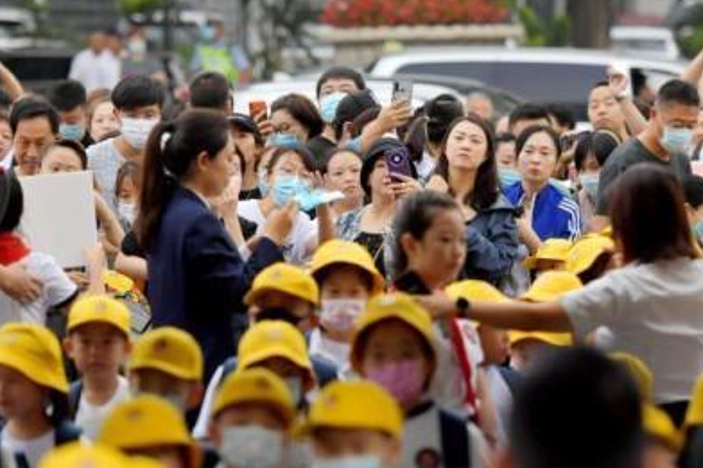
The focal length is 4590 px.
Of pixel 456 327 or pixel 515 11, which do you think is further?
pixel 515 11

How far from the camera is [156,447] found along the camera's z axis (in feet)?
38.2

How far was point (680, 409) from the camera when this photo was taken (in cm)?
1321

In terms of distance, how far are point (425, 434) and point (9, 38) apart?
210 ft

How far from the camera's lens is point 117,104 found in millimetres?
23873

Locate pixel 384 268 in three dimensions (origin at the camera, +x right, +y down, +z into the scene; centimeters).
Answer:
(13, 13, 1756)

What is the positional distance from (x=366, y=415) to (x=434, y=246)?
7.65 feet

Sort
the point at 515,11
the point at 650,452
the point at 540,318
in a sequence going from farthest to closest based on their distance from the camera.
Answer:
the point at 515,11 > the point at 540,318 > the point at 650,452

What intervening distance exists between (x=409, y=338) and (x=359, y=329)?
0.14 m

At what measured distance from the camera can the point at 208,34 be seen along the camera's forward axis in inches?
2585

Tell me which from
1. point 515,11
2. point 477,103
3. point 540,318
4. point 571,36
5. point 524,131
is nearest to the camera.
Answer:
point 540,318

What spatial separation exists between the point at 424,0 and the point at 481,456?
54147 millimetres

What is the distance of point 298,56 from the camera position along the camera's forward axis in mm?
71855

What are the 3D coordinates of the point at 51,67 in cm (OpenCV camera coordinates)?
(-342, -190, 5235)

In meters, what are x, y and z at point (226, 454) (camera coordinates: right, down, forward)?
(-0.33, 0.58, 12.08)

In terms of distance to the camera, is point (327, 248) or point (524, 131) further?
point (524, 131)

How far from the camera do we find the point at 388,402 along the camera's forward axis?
11.3 m

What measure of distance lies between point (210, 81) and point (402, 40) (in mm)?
39014

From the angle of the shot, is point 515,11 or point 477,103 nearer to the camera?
point 477,103

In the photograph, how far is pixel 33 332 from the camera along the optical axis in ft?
45.0

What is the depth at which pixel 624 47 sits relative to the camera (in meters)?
77.0

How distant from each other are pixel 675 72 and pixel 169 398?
91.2 feet

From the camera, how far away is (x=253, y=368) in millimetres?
12896
